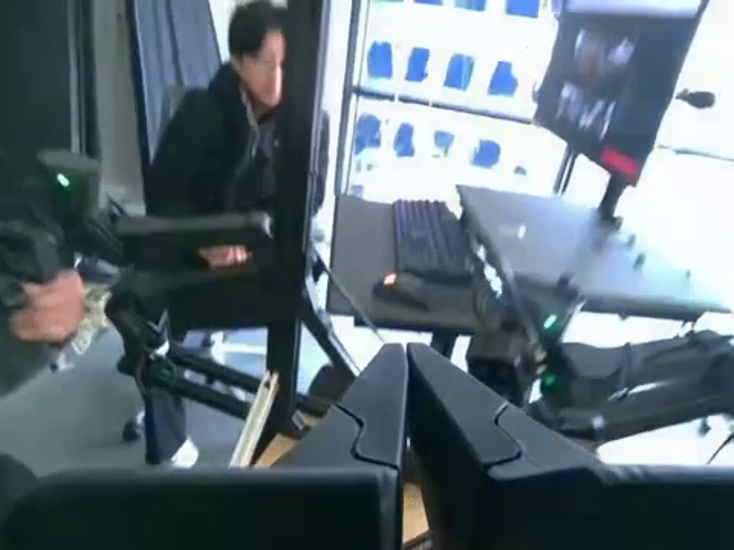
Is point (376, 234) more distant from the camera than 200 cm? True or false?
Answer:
False
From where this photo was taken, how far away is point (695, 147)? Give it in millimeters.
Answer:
2705 mm.
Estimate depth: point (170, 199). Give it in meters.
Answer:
Maybe 1.438 m.
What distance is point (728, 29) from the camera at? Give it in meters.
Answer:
2.441 m, roughly.
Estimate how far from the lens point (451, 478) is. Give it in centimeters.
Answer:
Maybe 7.1 cm.
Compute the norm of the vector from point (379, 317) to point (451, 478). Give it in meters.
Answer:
I'd say 0.823 m.
